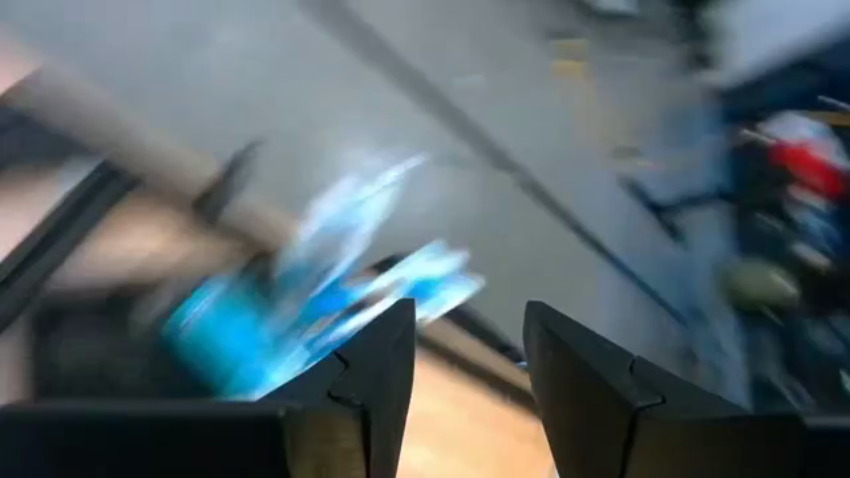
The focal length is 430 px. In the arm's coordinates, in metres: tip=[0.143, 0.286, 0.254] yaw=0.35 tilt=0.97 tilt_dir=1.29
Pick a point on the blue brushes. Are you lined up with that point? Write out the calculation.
Blue brushes: pixel (348, 288)
Spot straight below the gripper: (239, 369)
Offset right in the image: about 0.042 m
Offset up in the image: about 0.045 m
Image right, in the arm's axes = (cos(yaw), sin(yaw)) = (cos(0.35), sin(0.35)) = (0.939, 0.343)
Image up, in the arm's axes = (-sin(yaw), cos(yaw)) = (-0.343, 0.939)
Move = offset right * image right + offset up * image up = 0.042 * (0.939, 0.343) + 0.045 * (-0.343, 0.939) = (0.024, 0.057) m
New position = tip + move = (0.143, 0.286) + (0.024, 0.057) = (0.167, 0.343) m
Distance to move = sqrt(0.024^2 + 0.057^2) = 0.062 m
Lined up (within 0.02 m)? 0.062 >= 0.02, so no
